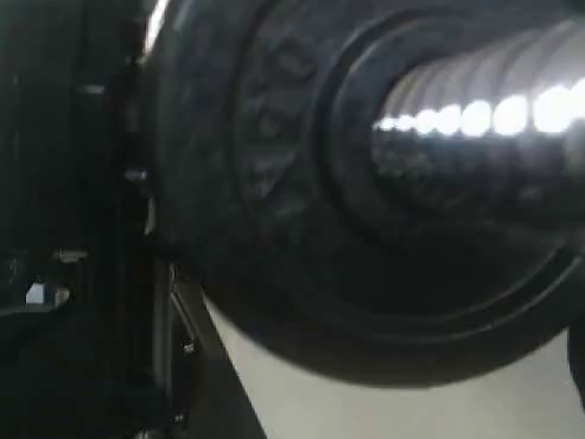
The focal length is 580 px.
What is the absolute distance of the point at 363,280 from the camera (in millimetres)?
95

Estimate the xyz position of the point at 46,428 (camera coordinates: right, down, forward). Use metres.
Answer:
(-0.035, 0.030, 0.087)

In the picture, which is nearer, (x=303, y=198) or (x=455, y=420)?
(x=303, y=198)

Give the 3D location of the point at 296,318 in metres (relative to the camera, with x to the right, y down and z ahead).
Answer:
(0.001, 0.016, 0.094)

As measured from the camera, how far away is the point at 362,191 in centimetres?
9.0

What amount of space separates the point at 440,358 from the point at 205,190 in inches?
1.92

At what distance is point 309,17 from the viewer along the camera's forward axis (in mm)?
86

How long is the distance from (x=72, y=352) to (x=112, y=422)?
0.02 metres

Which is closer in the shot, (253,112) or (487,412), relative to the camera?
(253,112)

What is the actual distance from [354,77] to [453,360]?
51mm

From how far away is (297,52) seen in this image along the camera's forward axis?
0.285 ft

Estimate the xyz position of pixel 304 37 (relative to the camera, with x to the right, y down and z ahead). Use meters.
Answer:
(0.002, -0.027, 0.087)

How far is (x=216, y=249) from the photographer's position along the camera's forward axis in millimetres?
91

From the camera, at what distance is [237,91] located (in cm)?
8.7

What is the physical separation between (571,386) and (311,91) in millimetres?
61

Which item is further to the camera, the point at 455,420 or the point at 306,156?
the point at 455,420

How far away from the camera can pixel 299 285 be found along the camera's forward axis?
0.307 ft

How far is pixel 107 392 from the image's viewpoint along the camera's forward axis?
106 mm

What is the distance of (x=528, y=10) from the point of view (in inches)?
3.61

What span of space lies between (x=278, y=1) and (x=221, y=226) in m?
0.03

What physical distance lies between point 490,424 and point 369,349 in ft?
0.46
